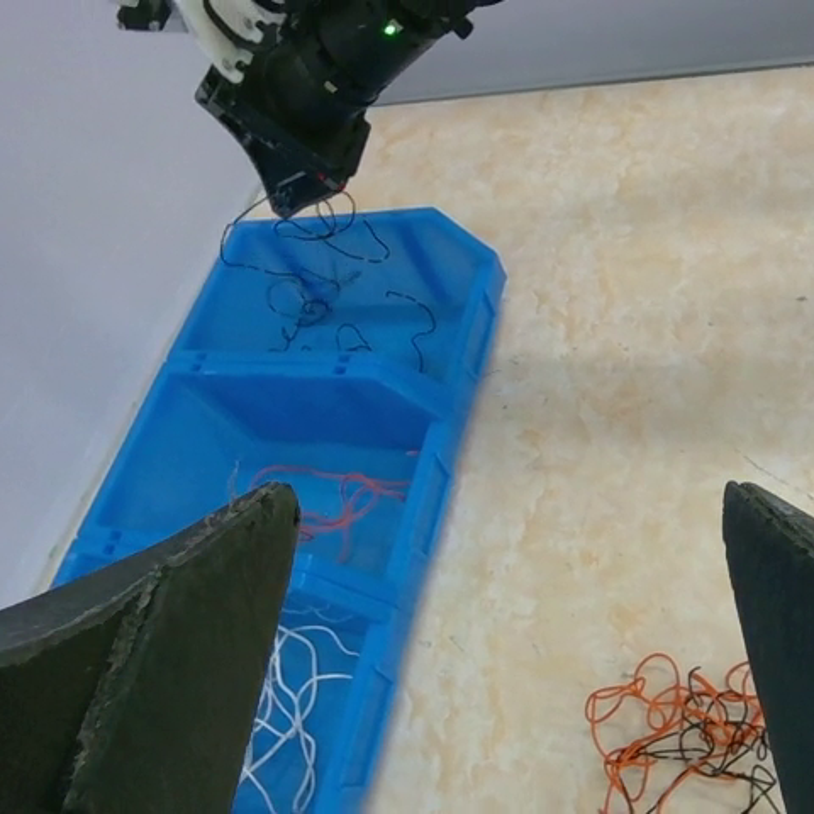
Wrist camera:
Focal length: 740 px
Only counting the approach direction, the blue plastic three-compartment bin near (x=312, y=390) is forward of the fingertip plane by 11 inches.
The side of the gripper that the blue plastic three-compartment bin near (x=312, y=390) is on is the left.
